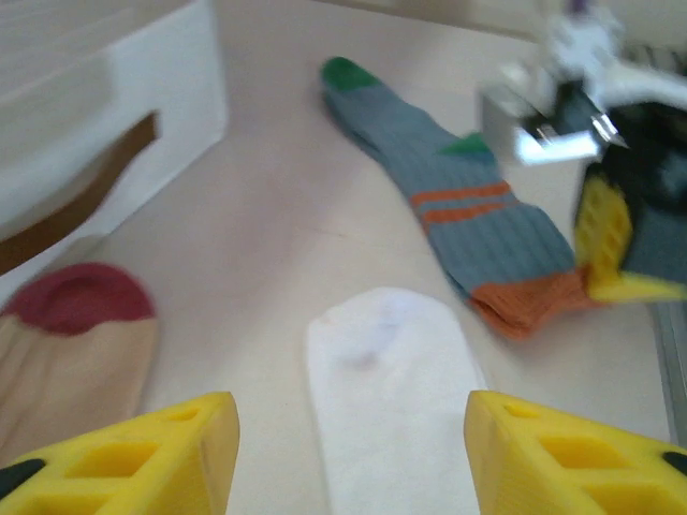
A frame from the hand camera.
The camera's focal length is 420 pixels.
(1) how far away is the white sock near [392, 376] from the camera in this shot
(A) 21 cm
(B) 14 cm
Solution: A
(2) Please give distance of the white sock near [392, 376] from pixel [636, 156].
(A) 55 cm
(B) 15 cm
(C) 29 cm
(D) 107 cm
Solution: B
(3) does the camera sit more than 7 cm from pixel [636, 156]
(A) No
(B) Yes
Solution: B
